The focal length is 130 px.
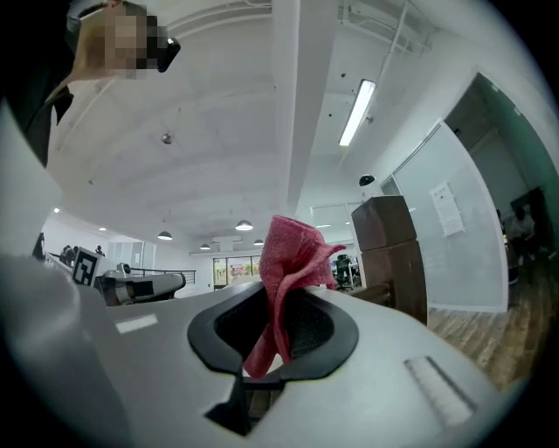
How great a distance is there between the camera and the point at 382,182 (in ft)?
6.663

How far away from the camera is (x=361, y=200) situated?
2831mm

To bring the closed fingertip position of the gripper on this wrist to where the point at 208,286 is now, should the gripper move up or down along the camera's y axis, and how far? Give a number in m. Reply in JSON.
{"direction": "down", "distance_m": 3.541}

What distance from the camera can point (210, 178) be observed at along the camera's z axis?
126.94 inches

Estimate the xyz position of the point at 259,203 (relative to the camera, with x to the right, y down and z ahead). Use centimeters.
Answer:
(-66.3, -55.1, 454.1)

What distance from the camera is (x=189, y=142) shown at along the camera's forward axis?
2.193 m

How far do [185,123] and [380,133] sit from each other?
356.1cm

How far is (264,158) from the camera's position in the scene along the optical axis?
2947 mm

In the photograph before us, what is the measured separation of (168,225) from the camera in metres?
4.636

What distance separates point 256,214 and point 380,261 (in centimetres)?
498.4

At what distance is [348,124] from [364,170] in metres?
1.297

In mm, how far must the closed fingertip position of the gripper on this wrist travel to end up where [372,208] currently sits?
361

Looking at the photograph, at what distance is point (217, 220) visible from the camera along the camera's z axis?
507.6 cm

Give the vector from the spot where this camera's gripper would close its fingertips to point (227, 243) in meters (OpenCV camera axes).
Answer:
(-2.380, 1.091, 5.723)

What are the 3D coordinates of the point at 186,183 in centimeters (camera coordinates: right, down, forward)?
(-260.6, -101.2, 319.8)

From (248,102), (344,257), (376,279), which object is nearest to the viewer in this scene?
(376,279)

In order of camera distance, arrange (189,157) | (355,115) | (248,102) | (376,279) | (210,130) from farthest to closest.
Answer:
(189,157), (210,130), (248,102), (355,115), (376,279)

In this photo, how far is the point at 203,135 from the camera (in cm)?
214.2

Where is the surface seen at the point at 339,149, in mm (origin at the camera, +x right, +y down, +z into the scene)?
(1421, -1640, 2708)

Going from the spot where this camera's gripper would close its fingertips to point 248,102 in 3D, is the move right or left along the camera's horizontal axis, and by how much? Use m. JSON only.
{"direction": "left", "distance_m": 0.496}

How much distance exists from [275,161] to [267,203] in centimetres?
177.8

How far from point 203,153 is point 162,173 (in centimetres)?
142.1

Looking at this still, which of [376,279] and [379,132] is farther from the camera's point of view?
[379,132]

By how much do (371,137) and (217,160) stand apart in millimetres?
3355

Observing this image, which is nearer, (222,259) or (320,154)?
(320,154)

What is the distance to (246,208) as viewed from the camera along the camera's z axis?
4.691 metres

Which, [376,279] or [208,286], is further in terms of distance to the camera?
[208,286]
